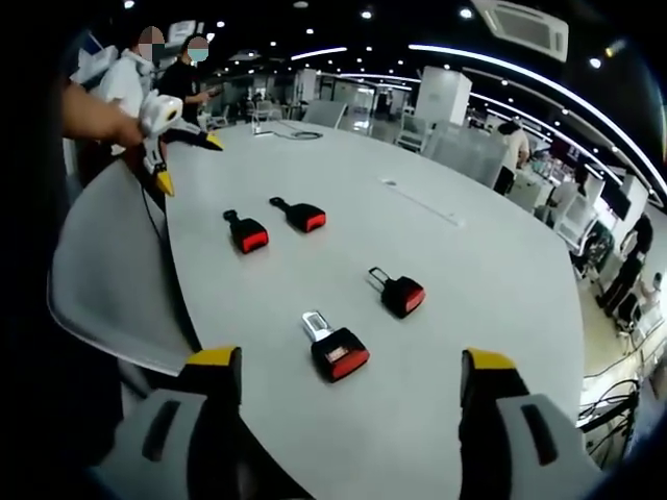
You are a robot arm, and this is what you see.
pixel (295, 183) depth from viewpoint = 56cm
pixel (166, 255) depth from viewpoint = 32cm
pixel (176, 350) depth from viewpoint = 19cm
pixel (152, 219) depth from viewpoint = 34cm
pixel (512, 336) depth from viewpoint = 26cm
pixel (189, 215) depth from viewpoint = 41cm
